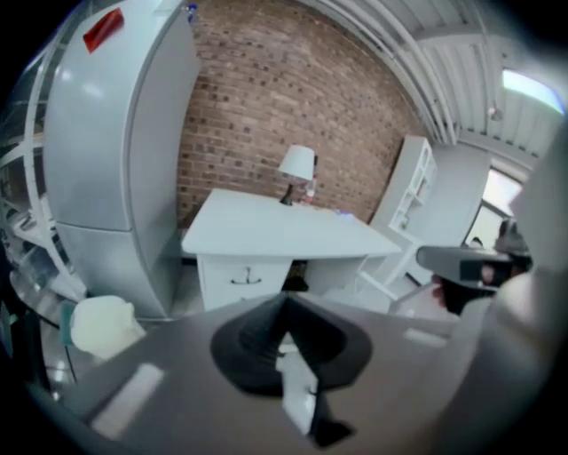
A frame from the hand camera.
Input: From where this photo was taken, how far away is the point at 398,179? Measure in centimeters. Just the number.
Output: 127.7
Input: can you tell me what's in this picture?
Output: it's a fisheye view from a gripper of a room with a brick wall, a white desk with a lamp on it, a tall grey fridge-like cabinet on the left and white shelves on the right.
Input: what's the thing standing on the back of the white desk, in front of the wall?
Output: it's a table lamp with a pale shade and a dark base.
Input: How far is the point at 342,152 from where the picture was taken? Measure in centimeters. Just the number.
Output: 103.7
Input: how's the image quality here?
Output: a bit soft and blurry, with dark fisheye corners
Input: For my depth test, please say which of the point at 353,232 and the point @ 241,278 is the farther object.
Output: point at 353,232
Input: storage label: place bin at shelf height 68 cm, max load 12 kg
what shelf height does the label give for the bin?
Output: the label says the bin goes at a shelf height of 68 cm.
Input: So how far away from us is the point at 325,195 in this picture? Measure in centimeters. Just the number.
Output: 120.5
